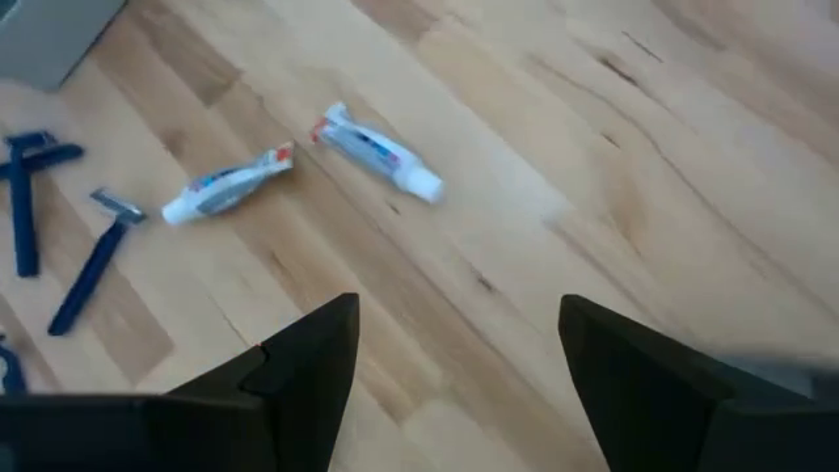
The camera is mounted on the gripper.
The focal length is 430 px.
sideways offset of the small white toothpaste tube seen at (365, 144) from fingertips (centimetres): 4.8 left
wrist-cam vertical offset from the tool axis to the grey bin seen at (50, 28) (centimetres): 9.1 up
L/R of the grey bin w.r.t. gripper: left
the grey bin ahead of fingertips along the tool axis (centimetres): 24.5
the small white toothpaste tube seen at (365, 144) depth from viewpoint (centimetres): 27.7
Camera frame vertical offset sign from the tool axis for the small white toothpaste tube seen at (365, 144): up
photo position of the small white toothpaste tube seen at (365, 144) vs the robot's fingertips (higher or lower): higher
